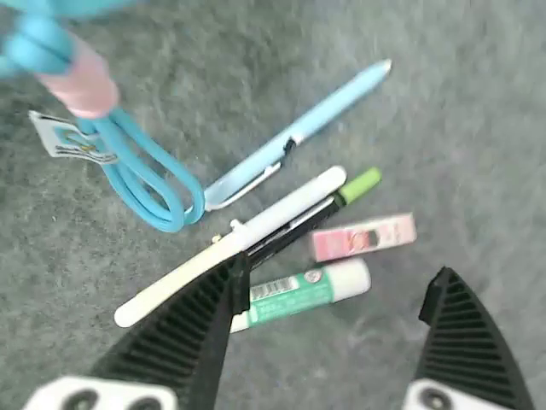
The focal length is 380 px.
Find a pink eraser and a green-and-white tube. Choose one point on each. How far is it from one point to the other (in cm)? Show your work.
Pink eraser: pixel (376, 234), depth ≈ 21.5 cm
Green-and-white tube: pixel (334, 282), depth ≈ 20.6 cm
Offset across the image ≈ 3.5 cm
Depth offset = 21.5 - 20.6 = 0.9 cm
Total distance = √(offset across the image² + depth offset²) = √(3.5² + 0.9²) = 3.6 cm
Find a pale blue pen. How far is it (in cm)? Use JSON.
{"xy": [262, 164], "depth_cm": 20.7}
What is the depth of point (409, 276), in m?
0.23
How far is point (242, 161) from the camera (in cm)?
21.1
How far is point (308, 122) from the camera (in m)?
0.21
